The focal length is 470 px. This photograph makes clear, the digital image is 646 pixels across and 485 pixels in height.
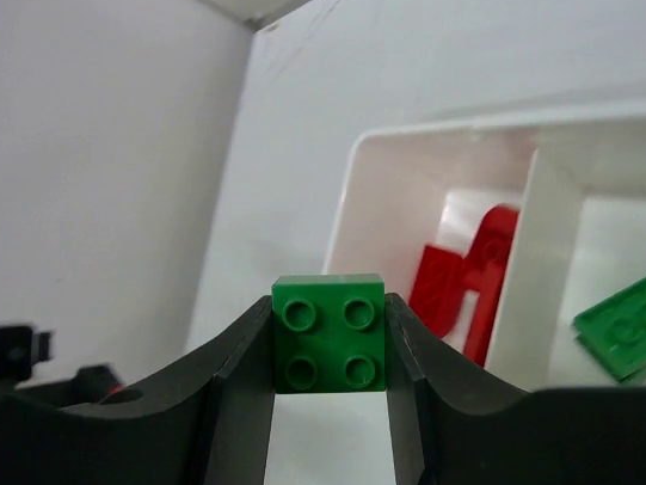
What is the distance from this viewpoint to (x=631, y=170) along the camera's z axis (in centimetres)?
22.1

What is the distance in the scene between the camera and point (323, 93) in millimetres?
539

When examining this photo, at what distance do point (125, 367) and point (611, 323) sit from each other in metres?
0.689

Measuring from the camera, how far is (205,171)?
0.780m

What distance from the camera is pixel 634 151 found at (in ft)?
0.654

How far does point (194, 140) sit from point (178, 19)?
0.184 metres

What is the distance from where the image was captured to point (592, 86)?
11.22 inches

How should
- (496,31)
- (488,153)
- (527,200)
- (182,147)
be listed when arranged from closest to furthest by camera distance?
1. (527,200)
2. (488,153)
3. (496,31)
4. (182,147)

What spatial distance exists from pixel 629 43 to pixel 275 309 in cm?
27.9

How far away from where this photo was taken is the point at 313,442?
0.429 m

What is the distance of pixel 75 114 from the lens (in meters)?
0.662

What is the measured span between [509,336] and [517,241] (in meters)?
0.049

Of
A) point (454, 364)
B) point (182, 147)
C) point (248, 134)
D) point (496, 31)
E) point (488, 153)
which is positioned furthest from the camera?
point (182, 147)

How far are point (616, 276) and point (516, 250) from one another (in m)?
0.068

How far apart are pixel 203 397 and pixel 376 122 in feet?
1.330

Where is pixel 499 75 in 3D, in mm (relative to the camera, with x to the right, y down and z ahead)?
(132, -124, 344)

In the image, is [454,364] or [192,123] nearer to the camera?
[454,364]

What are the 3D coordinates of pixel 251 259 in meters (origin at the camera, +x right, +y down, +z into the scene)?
(-0.088, 0.021, 0.590)

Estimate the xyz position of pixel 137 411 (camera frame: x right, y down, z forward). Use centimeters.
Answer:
(-2.5, 2.2, 6.4)

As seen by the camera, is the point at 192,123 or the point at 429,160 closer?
the point at 429,160

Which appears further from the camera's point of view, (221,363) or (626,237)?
(626,237)

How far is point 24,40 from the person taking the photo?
62.1cm

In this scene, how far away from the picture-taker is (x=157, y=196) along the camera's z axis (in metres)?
0.736
